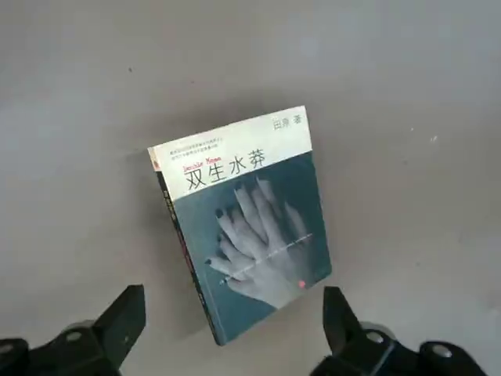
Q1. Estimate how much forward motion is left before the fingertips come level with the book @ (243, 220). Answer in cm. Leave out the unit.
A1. 15.6

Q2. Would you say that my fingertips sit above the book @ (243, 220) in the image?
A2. no

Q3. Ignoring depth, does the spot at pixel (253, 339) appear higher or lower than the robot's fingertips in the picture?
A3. lower

